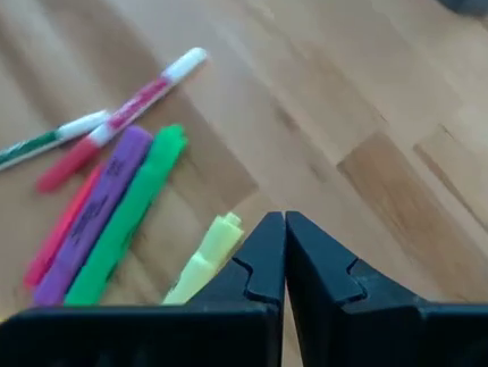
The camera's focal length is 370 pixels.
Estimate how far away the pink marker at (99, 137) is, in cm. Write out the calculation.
Real size ≈ 13.8 cm
Edges: (38, 190), (202, 49)
Apparent size = √((202 − 38)² + (190 − 49)²) = 216 px
Distance from the camera = focal length × real size ÷ apparent size = 370 × 13.8 ÷ 216 = 23.6 cm
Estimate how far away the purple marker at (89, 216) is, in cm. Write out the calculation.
Real size ≈ 1.7 cm
Edges: (80, 211), (105, 225)
Apparent size = √((105 − 80)² + (225 − 211)²) = 29 px
Distance from the camera = focal length × real size ÷ apparent size = 370 × 1.7 ÷ 29 = 21.7 cm
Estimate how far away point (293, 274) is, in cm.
8.9
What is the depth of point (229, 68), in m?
0.24
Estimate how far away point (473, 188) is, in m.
0.22
